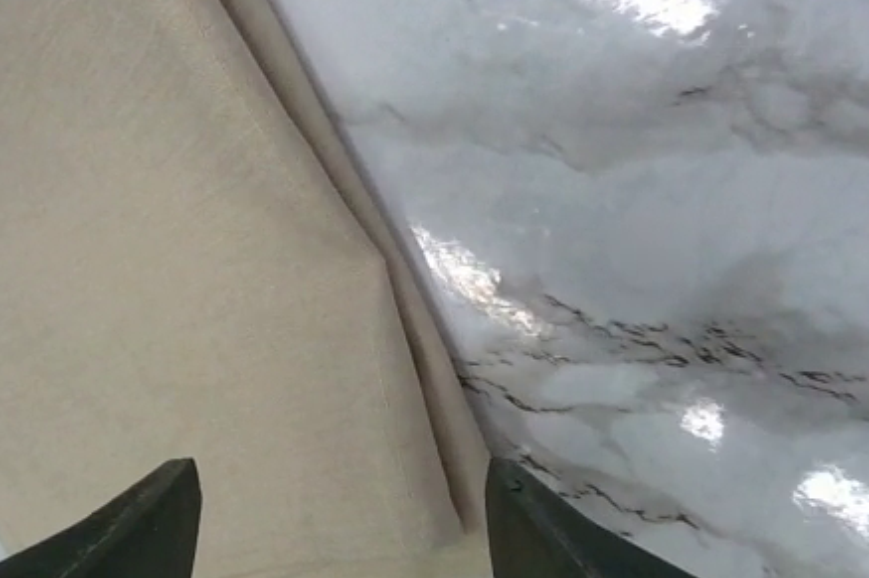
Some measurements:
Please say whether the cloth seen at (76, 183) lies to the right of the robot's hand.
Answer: nope
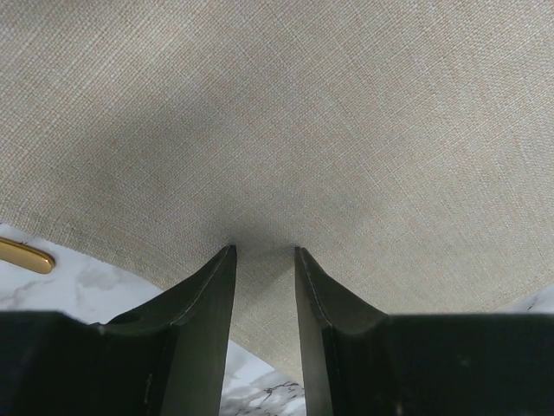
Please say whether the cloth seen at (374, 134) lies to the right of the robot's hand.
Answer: yep
